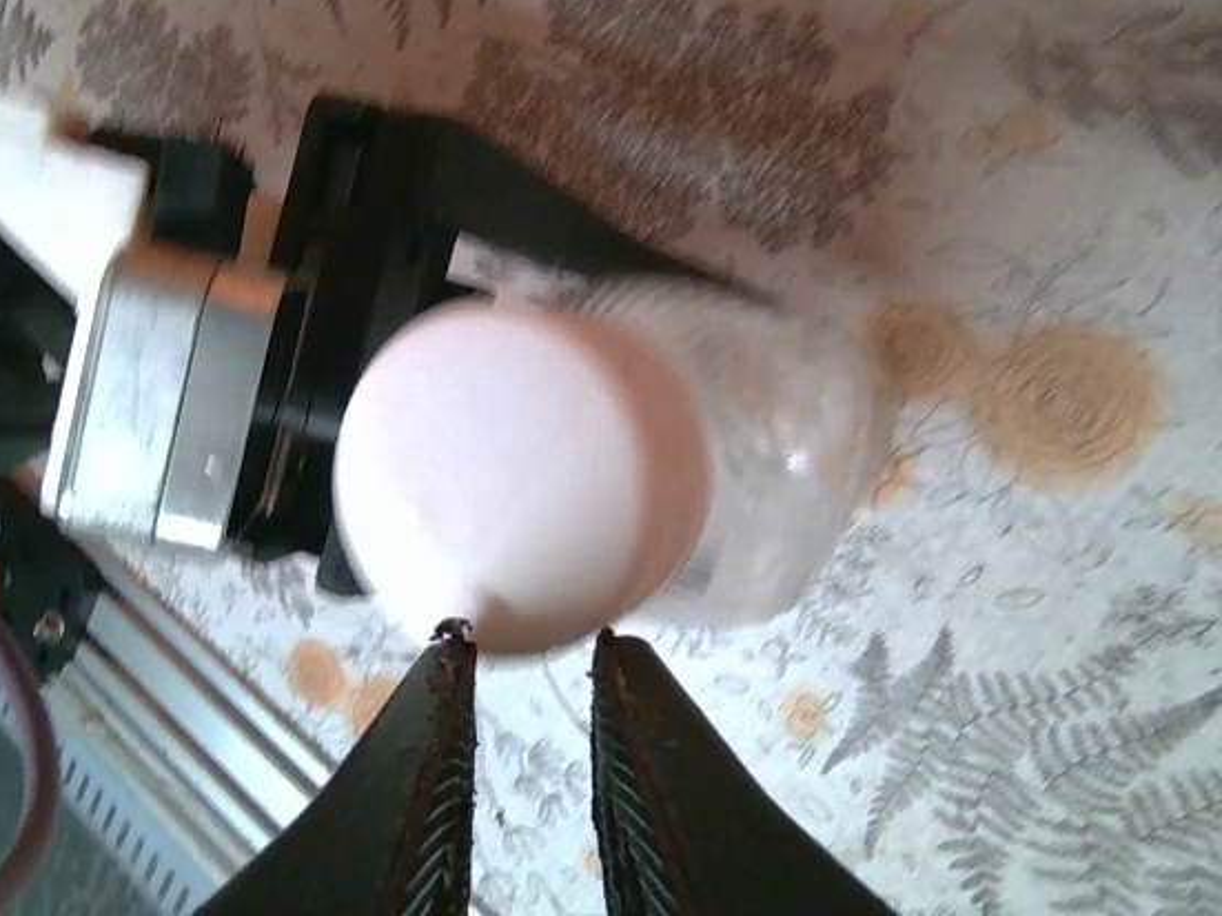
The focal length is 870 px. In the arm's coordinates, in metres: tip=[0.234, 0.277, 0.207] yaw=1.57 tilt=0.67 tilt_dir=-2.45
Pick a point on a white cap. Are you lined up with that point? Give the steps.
White cap: pixel (522, 473)
Where the gripper would land, going straight down: (533, 680)
Gap right in the picture ≈ 0.002 m
Gap up in the picture ≈ 0.023 m
Picture right, in the arm's axes = (cos(yaw), sin(yaw)) = (cos(1.57), sin(1.57)) = (0.001, 1.000)
Picture up, in the arm's axes = (-sin(yaw), cos(yaw)) = (-1.000, 0.001)
Move = gap right * picture right + gap up * picture up = 0.002 * (0.001, 1.000) + 0.023 * (-1.000, 0.001) = (-0.023, 0.002) m
New position = tip + move = (0.234, 0.277) + (-0.023, 0.002) = (0.211, 0.279) m
Length of the move = sqrt((-0.023)^2 + 0.002^2) = 0.023 m
Lined up (within 0.02 m)? 0.023 >= 0.02, so no
